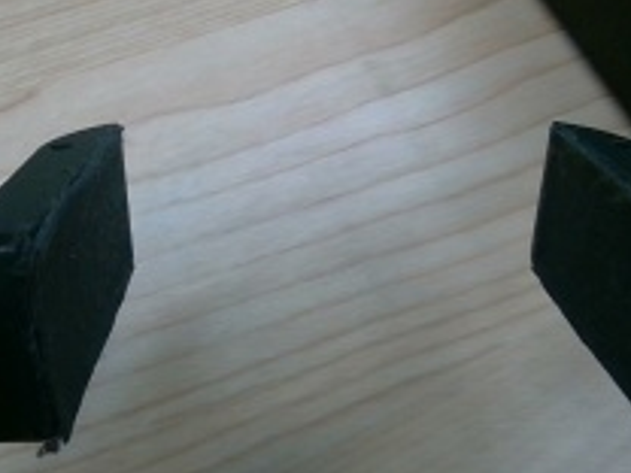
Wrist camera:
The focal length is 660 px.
the spot at (1, 350) depth estimate: 7.1 centimetres
the spot at (383, 13) z-depth: 14.9 centimetres
larger camera distance the spot at (80, 459) or the spot at (532, 95): the spot at (532, 95)
